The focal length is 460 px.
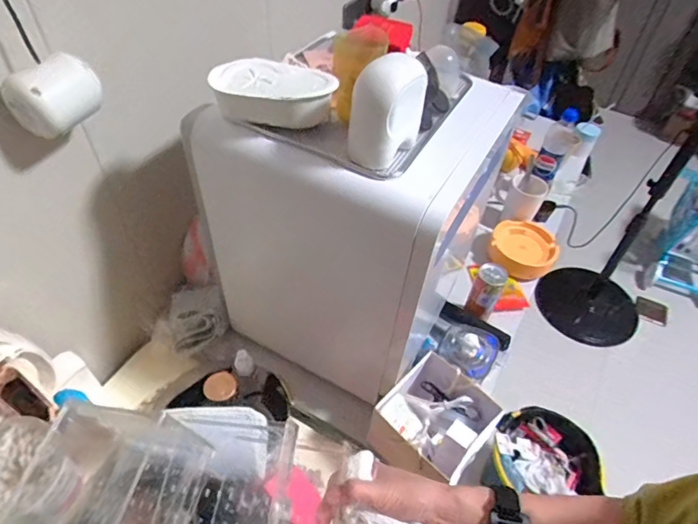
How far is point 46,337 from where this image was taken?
0.65 meters

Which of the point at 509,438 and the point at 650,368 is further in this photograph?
the point at 650,368

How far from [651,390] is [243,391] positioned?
5.477 feet

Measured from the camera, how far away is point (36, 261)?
602mm

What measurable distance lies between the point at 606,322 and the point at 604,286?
0.16m

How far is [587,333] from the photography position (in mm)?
1713

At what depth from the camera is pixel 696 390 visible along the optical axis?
170.9 cm

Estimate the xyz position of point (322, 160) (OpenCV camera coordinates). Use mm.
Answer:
(-28, -106, 487)

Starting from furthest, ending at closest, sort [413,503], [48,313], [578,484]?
[578,484] → [48,313] → [413,503]

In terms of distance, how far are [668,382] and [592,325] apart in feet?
1.16

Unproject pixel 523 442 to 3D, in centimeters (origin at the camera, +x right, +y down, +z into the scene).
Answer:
(44.5, 46.1, 118.2)

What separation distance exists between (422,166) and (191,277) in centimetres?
47.1

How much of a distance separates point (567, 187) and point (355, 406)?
2.814 ft

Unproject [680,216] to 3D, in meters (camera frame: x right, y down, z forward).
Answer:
(1.366, -0.187, 1.904)

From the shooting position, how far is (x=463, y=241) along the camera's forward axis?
1001 millimetres

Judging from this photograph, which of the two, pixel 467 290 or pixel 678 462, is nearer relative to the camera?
pixel 467 290

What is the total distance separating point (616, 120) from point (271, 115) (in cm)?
253.3

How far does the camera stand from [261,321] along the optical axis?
28.84 inches

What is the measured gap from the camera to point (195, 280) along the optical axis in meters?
0.87

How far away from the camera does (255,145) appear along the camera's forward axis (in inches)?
20.04

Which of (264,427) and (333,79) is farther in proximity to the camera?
(264,427)

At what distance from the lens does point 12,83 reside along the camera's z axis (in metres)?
0.46

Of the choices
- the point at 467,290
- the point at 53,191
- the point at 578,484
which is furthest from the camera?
the point at 578,484
